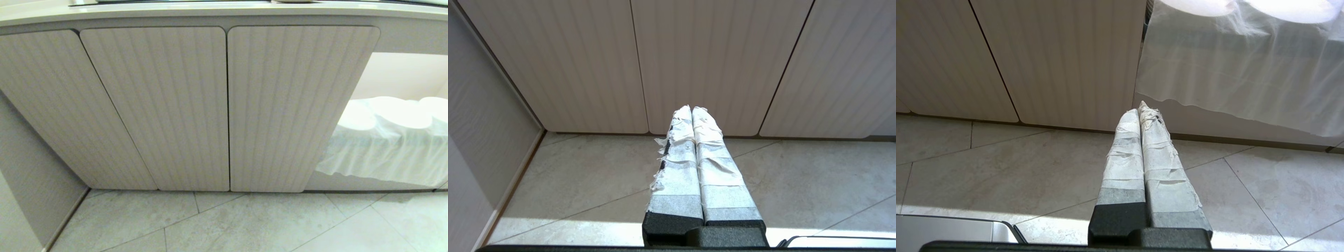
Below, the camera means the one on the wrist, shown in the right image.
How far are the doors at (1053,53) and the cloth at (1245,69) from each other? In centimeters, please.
55.3
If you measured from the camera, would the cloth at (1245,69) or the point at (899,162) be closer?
cloth at (1245,69)
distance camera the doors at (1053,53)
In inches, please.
24.8
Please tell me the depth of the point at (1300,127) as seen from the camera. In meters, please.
0.787
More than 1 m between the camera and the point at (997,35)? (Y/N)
N
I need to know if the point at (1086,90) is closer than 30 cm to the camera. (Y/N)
N
